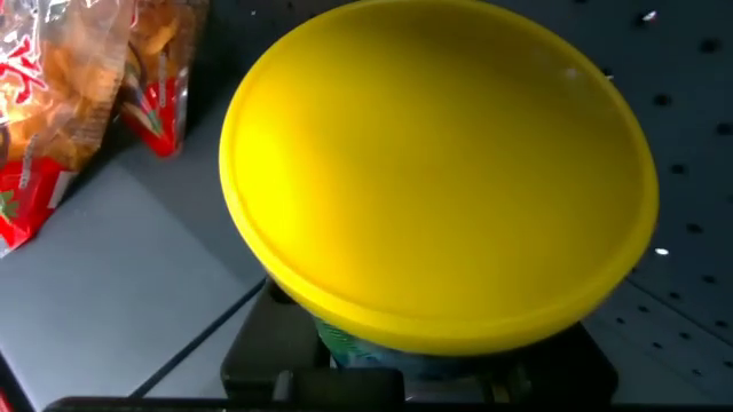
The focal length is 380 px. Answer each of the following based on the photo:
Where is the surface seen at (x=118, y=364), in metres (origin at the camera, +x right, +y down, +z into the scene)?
(-0.155, 0.096, 0.234)

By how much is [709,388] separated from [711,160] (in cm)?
16.5

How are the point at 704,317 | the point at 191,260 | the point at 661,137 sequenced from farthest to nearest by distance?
the point at 191,260 → the point at 704,317 → the point at 661,137

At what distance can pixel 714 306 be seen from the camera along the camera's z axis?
0.212 m

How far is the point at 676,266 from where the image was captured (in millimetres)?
212

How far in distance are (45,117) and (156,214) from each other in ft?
0.328

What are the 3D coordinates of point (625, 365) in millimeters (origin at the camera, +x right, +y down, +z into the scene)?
(176, 104, 250)

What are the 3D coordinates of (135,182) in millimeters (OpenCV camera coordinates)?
(-197, -25, 320)

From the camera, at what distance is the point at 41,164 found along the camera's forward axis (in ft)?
0.909

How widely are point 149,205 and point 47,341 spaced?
0.114 meters

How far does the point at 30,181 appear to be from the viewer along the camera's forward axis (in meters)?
0.274

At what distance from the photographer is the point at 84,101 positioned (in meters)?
0.272

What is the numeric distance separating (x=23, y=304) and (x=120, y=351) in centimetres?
8.2

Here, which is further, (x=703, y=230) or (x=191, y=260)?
(x=191, y=260)

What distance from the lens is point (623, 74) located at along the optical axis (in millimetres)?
174

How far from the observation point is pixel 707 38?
0.148 metres

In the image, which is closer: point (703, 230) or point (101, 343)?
point (703, 230)

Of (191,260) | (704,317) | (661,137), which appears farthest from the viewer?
(191,260)

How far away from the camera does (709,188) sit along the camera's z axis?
0.178 metres

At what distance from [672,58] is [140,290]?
0.333 meters

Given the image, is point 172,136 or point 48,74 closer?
point 48,74

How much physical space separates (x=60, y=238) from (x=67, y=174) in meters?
0.051

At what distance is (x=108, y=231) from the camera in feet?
0.950
